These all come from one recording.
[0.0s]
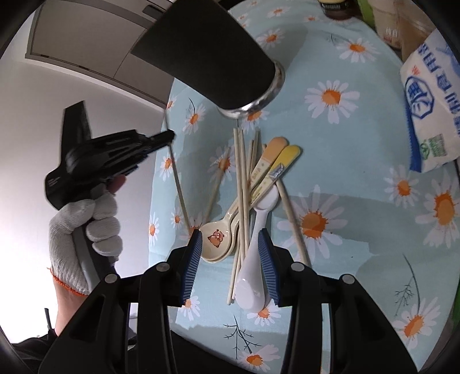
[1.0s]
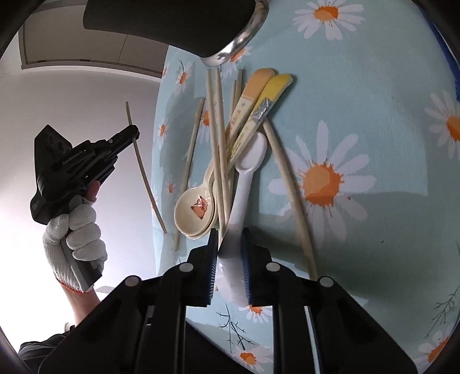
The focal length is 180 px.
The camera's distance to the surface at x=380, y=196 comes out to 61 mm.
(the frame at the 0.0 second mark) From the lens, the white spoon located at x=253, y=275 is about 150 mm away.
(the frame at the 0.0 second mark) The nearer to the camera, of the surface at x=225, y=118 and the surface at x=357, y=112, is the surface at x=357, y=112.
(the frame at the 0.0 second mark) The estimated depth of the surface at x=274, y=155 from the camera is 173 mm.
